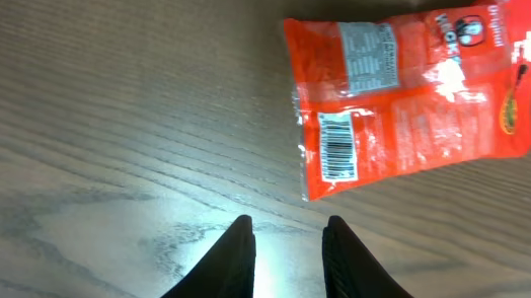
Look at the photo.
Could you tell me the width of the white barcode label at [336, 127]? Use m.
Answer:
0.020 metres
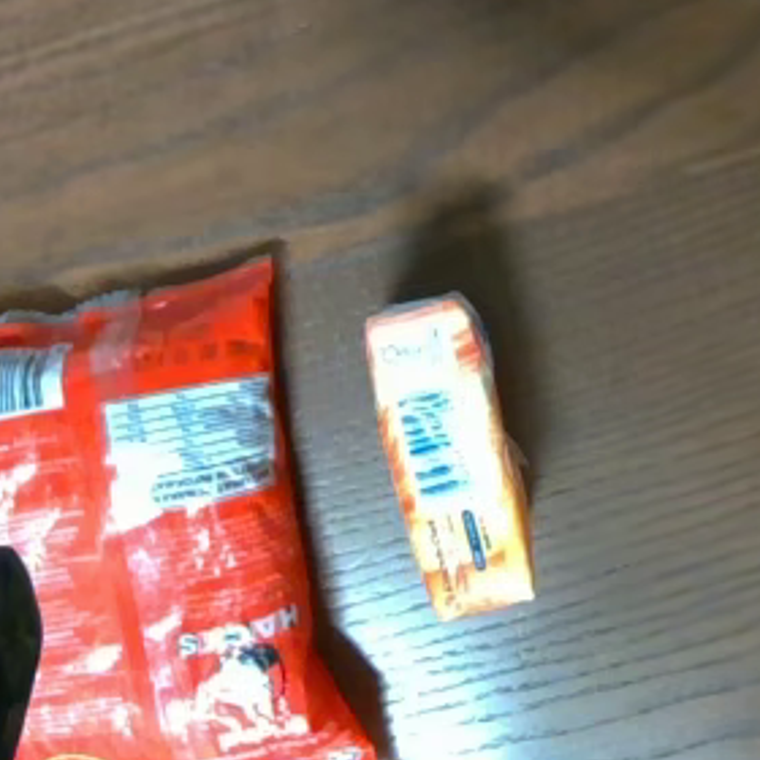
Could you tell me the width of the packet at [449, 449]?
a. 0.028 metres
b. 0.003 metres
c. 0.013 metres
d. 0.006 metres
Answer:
a. 0.028 metres
